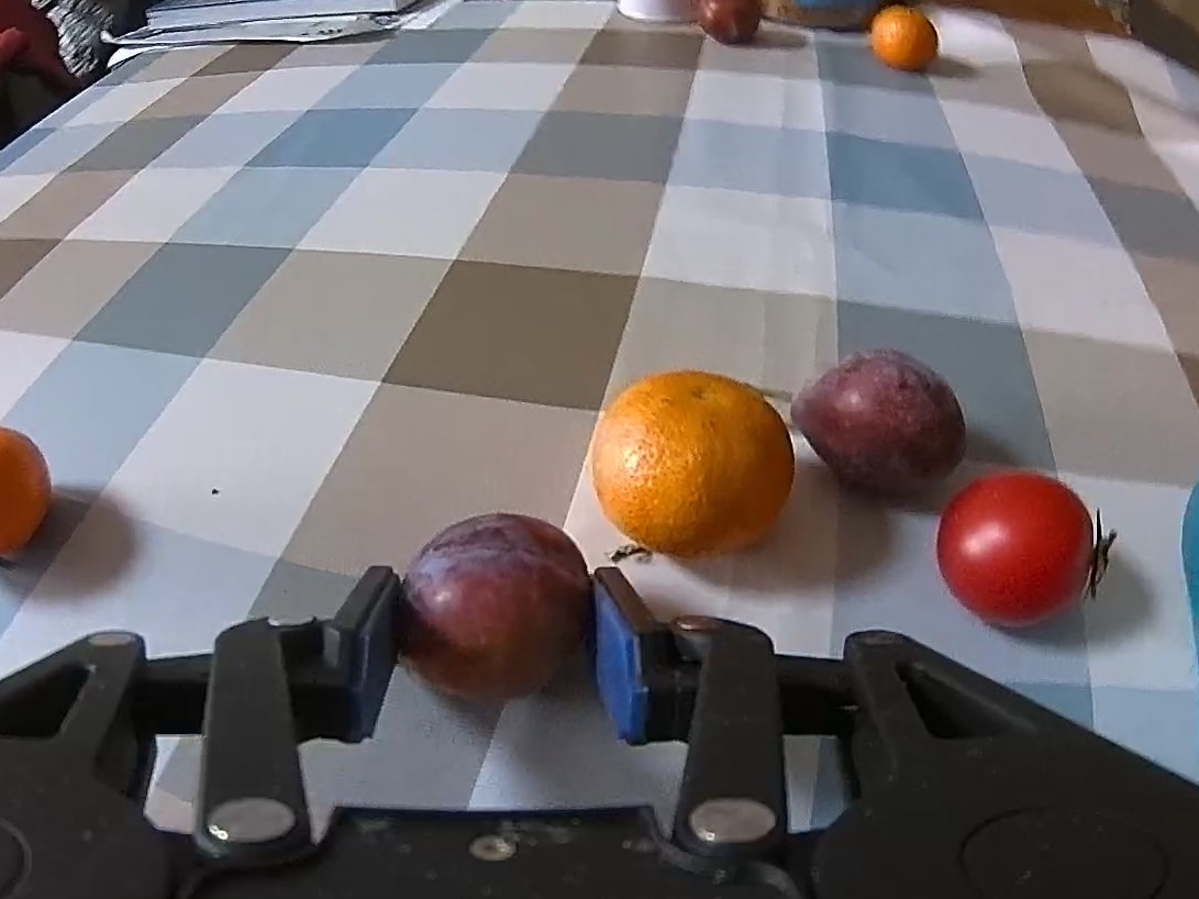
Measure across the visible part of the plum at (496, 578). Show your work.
Physical size ≈ 3.2 cm
Opposite edges: (496, 513), (496, 698)
Size in pixels = 698 - 513 = 185 px
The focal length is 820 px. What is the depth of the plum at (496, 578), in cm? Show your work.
Distance from the camera = focal length × physical size / size in pixels = 820 × 3.2 / 185 = 14.2 cm
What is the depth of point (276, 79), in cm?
45.1
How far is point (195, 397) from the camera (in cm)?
24.1
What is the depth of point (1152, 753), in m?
0.122
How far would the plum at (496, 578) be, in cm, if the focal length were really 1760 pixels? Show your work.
Distance from the camera = focal length × physical size / size in pixels = 1760 × 3.2 / 185 = 30.4 cm
